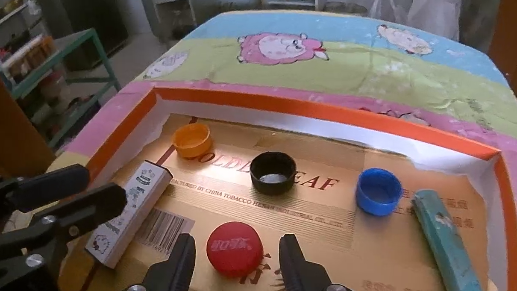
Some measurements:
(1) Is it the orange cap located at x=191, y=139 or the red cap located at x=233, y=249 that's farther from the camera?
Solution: orange cap
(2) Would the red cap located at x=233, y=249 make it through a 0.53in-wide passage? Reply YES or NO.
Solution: NO.
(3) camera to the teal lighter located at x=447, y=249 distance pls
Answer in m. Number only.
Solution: 0.108
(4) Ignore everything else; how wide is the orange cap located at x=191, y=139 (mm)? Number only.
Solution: 29
